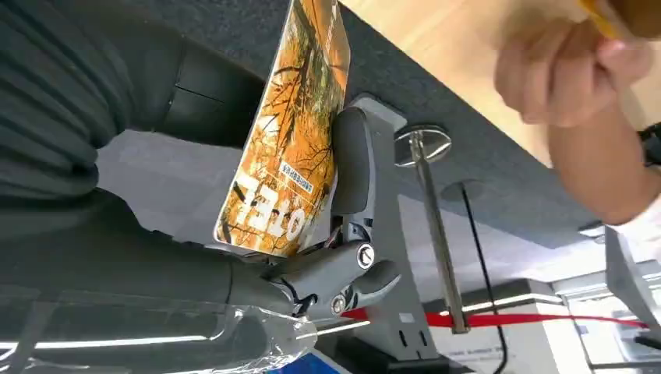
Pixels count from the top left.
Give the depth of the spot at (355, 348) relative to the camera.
100.2 centimetres.

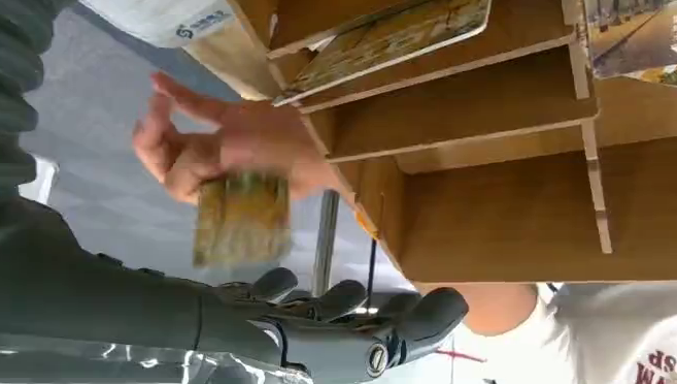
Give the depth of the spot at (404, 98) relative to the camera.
16.0 centimetres.

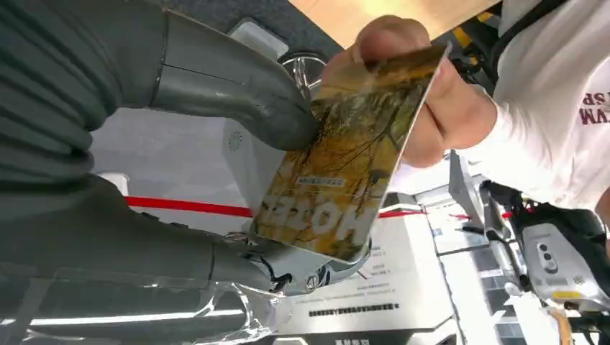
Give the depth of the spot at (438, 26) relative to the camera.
51.8 centimetres.

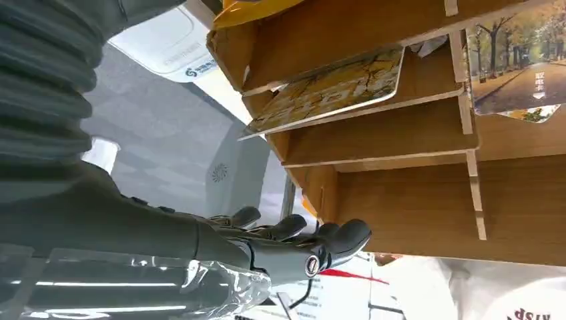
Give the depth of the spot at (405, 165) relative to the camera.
18.1 centimetres.

